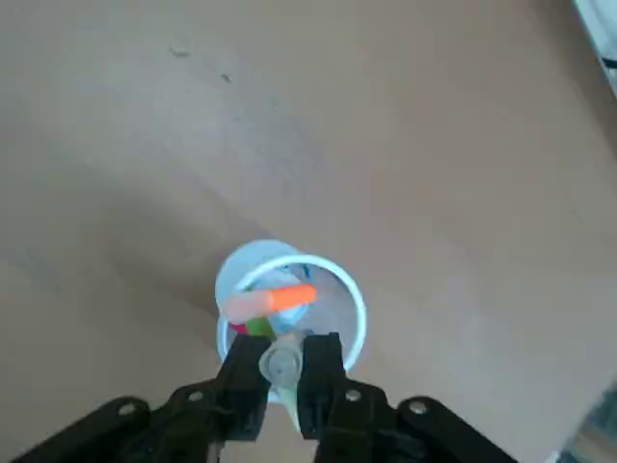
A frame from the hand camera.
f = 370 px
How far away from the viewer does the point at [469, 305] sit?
The depth of the point at [469, 305] is 37.6 centimetres.
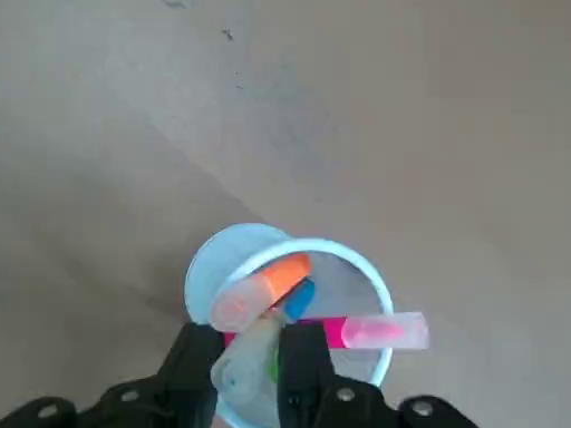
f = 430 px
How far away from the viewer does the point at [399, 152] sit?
The depth of the point at [399, 152] is 29.8 centimetres.
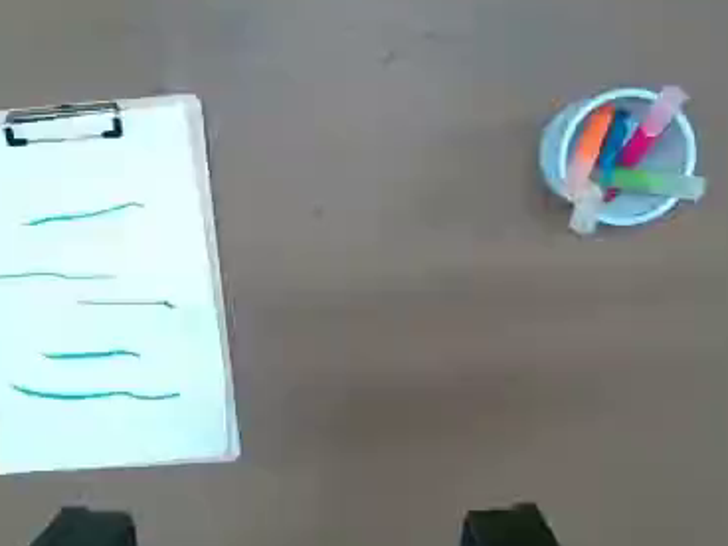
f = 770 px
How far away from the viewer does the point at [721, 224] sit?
The depth of the point at [721, 224] is 61.0 centimetres.
